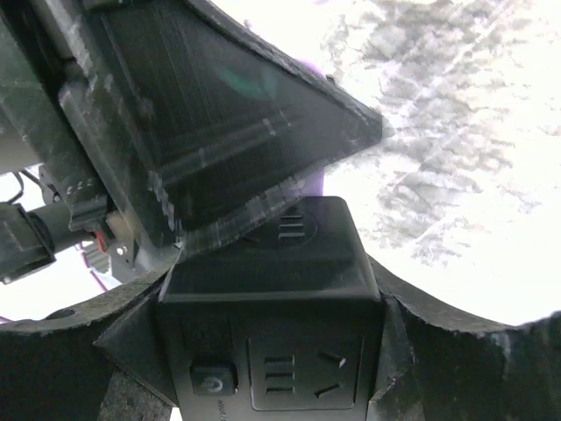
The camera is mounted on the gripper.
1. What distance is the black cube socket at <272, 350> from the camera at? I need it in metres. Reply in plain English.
Measured from the camera, the black cube socket at <272, 350> is 0.093 m away.
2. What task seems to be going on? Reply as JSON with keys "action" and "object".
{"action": "gripping", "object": "black power socket"}
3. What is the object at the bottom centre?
It is a black, boxy power socket with slots for plug pins.
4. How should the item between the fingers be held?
Firmly, by its opposite sides.
